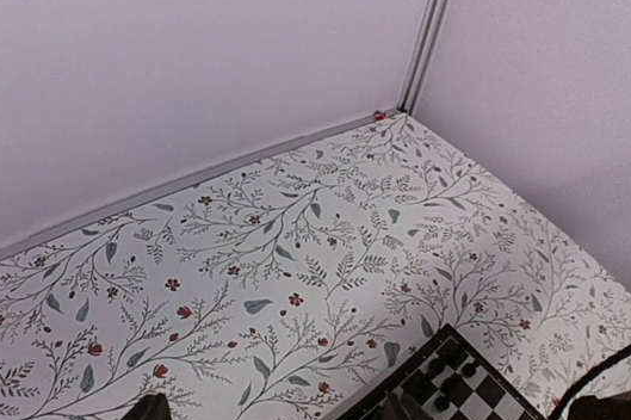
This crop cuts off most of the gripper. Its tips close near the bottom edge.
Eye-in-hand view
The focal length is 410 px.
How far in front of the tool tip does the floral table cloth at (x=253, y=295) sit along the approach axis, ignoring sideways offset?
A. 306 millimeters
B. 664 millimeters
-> A
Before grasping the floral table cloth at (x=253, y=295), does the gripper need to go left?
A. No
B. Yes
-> B
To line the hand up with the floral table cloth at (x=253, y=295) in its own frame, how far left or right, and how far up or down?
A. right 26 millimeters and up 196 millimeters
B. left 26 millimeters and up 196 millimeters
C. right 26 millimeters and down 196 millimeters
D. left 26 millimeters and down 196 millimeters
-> D
